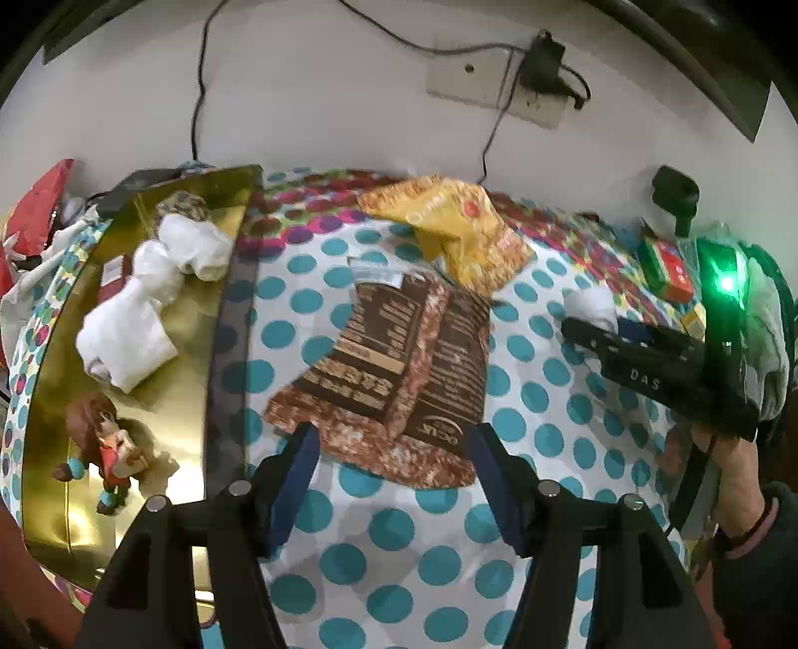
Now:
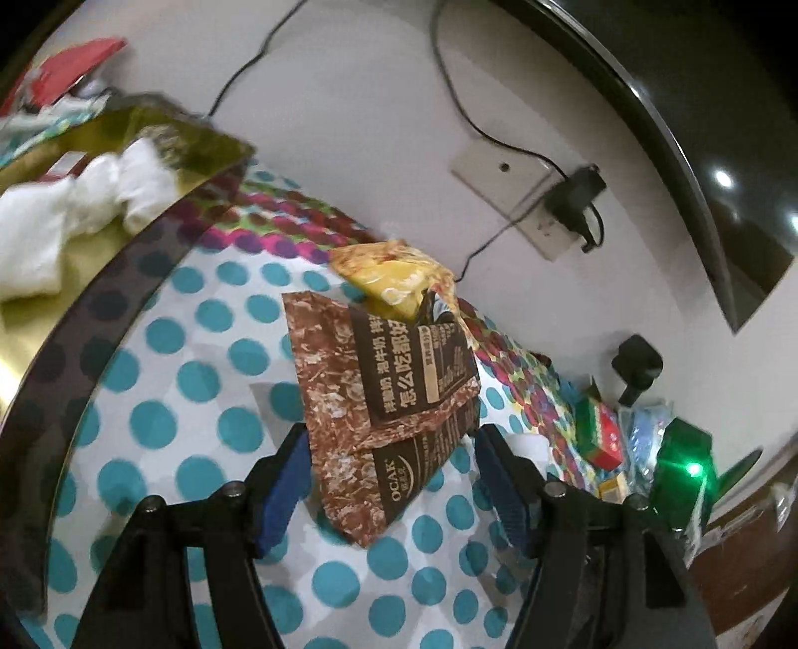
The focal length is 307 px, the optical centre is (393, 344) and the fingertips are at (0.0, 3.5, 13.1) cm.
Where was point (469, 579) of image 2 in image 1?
[581, 427]
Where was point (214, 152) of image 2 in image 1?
[223, 186]
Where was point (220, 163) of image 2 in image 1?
[236, 191]
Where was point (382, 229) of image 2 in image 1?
[398, 166]
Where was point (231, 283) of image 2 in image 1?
[304, 271]
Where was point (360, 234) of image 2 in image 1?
[384, 179]
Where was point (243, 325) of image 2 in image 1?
[331, 296]
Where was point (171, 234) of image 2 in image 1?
[237, 263]
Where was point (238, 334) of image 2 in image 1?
[331, 305]
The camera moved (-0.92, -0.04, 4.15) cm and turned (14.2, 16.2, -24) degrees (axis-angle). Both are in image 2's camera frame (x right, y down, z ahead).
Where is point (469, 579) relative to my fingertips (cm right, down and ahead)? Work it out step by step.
Same point in image 1: (581, 427)
Lens distortion: too large to triangulate
Estimated depth ≈ 14.6 cm
Right of the camera ≈ 4.8 cm
Down from the camera ≈ 14.7 cm
Offset = (right, down, depth) − fingertips = (4.8, 14.7, 14.6) − (0.0, 3.5, 13.1) = (4.8, 11.2, 1.5) cm
If I closed now, would that point be between the fingertips? no
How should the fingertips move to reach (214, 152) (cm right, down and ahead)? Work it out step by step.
Same point in image 1: (223, 186)
Lens distortion: too large to triangulate
Estimated depth ≈ 19.4 cm
Right of the camera ≈ -15.6 cm
Down from the camera ≈ -16.7 cm
Offset = (right, down, depth) − fingertips = (-15.6, -16.7, 19.4) − (0.0, 3.5, 13.1) = (-15.6, -20.2, 6.3) cm
If I closed now, would that point be between the fingertips? no
